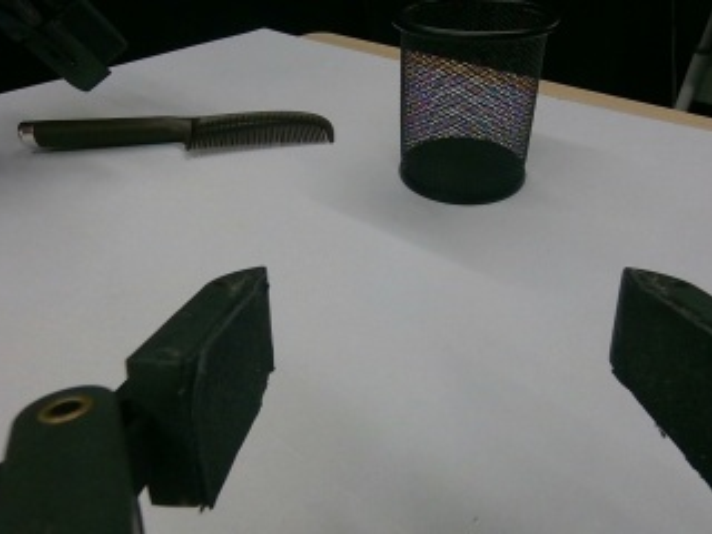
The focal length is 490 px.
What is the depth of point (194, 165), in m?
0.334
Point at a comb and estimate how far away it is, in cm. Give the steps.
Location: (256, 127)
Edge pixels: (21, 139), (332, 126)
Apparent size = √((332 - 21)² + (139 - 126)²) = 311 px
Actual size ≈ 21.9 cm
Depth = focal length × actual size / apparent size = 490 × 21.9 / 311 = 34.5 cm
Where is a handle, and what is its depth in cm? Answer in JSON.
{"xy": [150, 130], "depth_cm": 35.1}
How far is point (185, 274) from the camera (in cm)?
24.5
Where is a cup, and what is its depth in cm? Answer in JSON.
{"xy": [470, 38], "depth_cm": 23.1}
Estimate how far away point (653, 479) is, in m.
0.163
